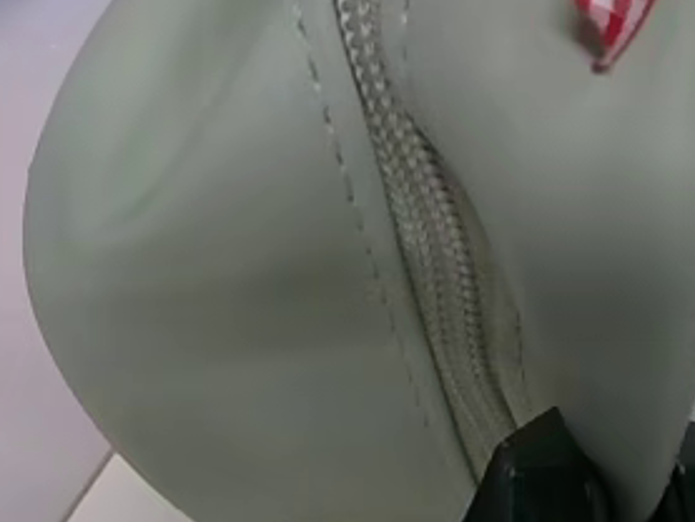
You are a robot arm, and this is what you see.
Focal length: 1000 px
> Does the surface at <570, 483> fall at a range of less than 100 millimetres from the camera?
Yes
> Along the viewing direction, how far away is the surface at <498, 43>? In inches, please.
Around 2.9 inches
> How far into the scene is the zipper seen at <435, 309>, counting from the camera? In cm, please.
Around 9.4 centimetres
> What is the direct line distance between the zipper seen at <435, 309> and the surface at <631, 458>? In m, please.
Around 0.027 metres
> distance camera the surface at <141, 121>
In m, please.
Around 0.097 metres
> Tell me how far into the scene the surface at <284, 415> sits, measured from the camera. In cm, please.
Around 10.9 centimetres
